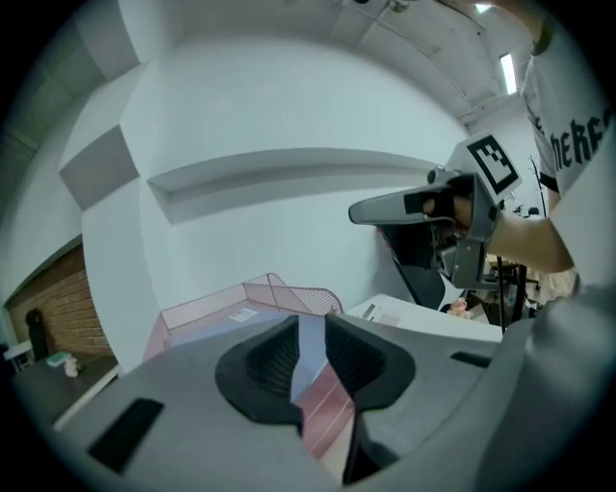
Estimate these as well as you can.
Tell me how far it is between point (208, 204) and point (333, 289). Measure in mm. Roughly 712 mm.
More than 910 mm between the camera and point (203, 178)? Nope.
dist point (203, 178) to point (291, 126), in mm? Roughly 426 mm.
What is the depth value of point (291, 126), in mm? Roughly 505 mm.
